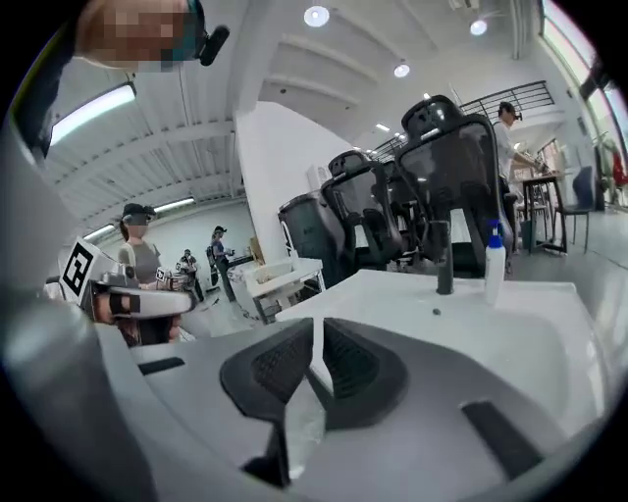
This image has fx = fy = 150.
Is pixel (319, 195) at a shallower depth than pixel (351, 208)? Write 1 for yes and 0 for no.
0

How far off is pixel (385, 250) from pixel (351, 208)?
around 38.5 cm

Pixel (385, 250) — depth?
around 94.8 cm

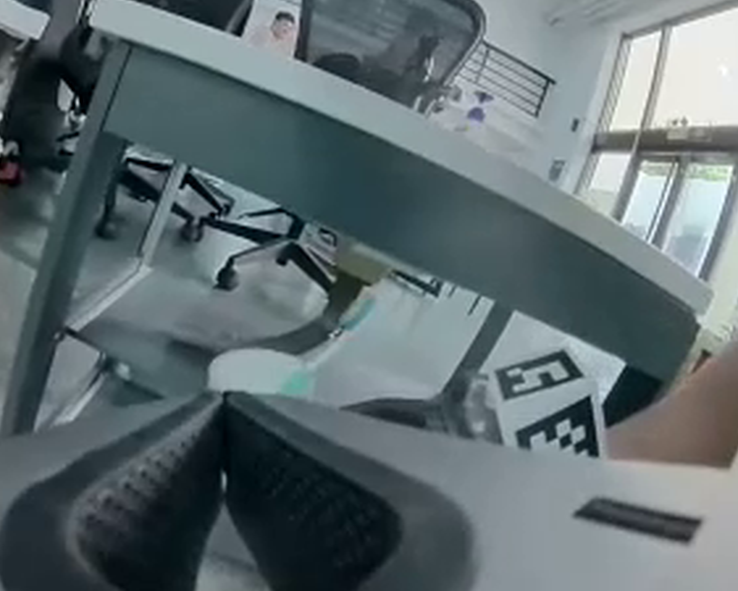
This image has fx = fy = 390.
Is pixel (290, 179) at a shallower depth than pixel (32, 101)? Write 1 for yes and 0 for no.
1

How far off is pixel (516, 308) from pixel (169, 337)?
around 40.5 cm

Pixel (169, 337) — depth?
around 48.7 cm

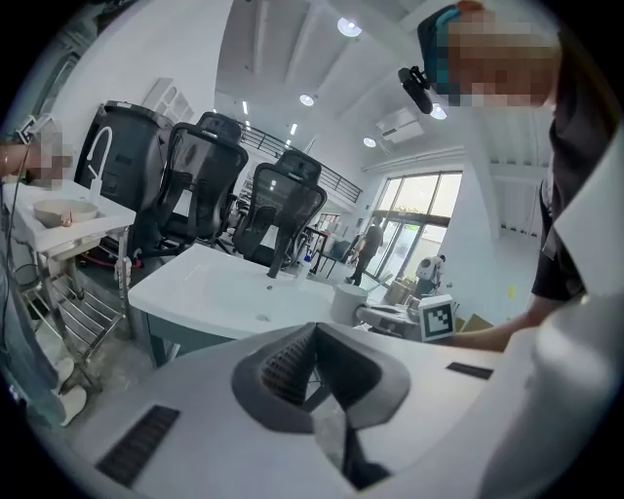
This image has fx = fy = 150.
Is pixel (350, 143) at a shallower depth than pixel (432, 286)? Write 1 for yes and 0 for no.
0

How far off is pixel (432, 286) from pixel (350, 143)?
around 588.9 cm

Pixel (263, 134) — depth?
around 467.9 cm

